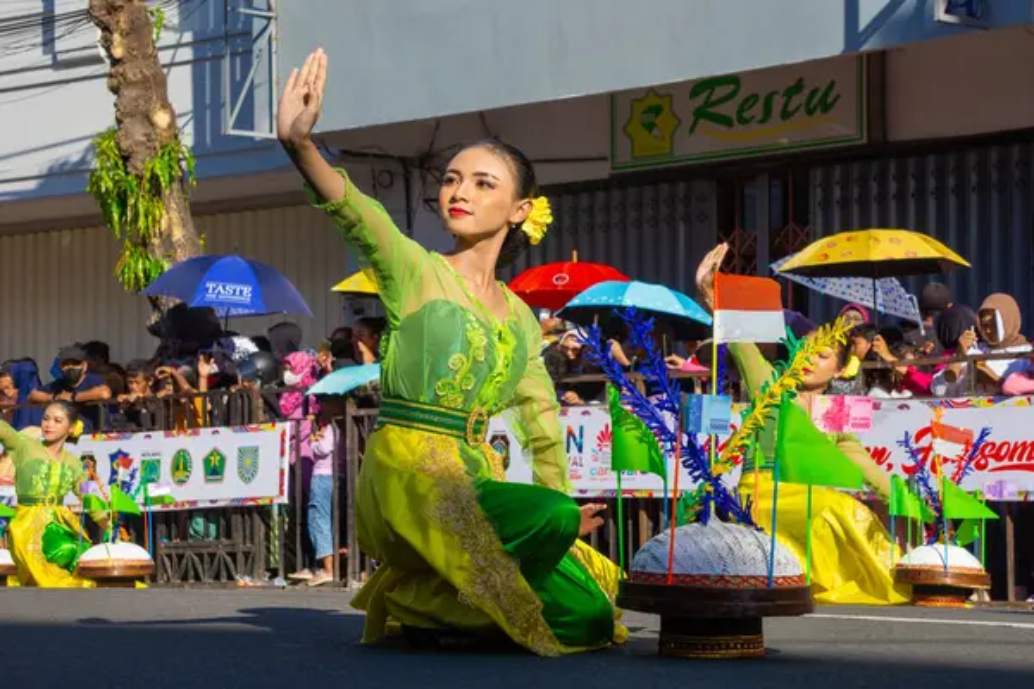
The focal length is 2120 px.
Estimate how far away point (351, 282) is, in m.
16.078
